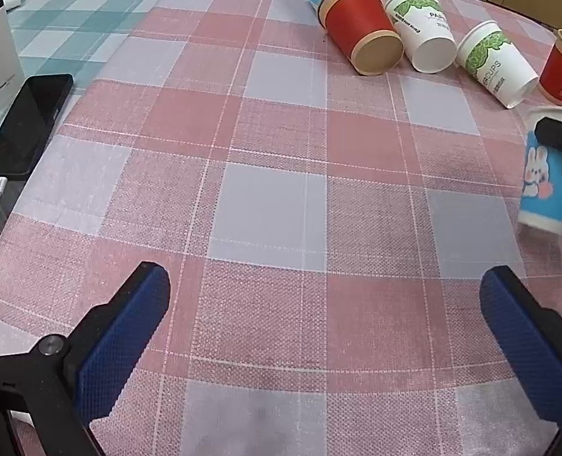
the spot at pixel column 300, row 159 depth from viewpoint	277 mm.
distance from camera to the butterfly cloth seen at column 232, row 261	Butterfly cloth not visible.
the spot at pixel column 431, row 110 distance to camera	329 mm.
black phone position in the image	column 28, row 123
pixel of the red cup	column 365, row 35
